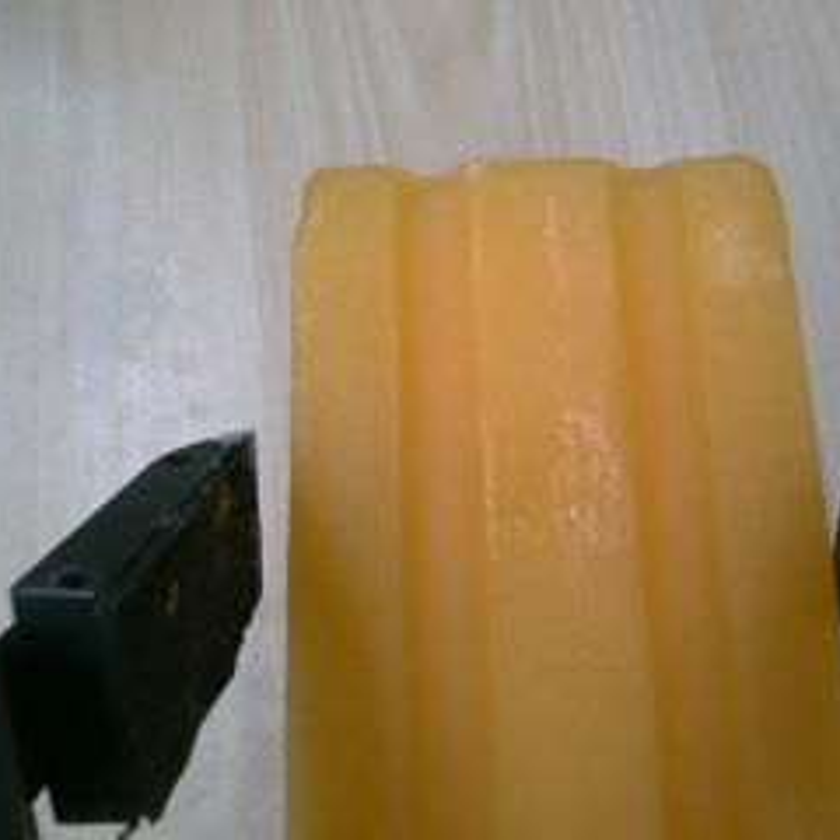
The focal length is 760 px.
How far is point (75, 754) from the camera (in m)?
0.066
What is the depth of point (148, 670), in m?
0.069
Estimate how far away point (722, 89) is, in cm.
21.1
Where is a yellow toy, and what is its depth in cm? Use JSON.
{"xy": [572, 509], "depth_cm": 9.9}
